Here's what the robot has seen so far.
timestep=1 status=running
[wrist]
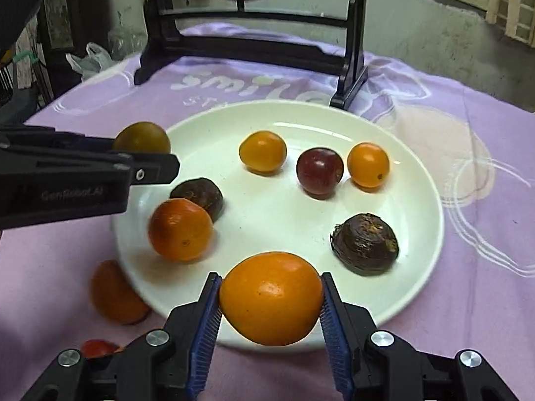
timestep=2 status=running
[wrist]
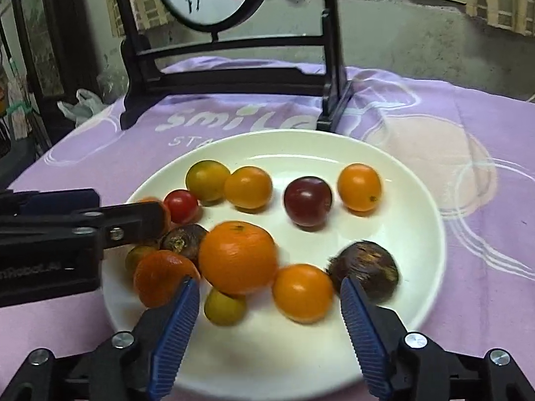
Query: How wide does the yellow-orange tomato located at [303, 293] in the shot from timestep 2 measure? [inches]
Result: Somewhere near 1.4 inches.
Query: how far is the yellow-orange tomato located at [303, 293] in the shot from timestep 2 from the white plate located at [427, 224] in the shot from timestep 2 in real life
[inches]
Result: I'd say 4.2 inches.
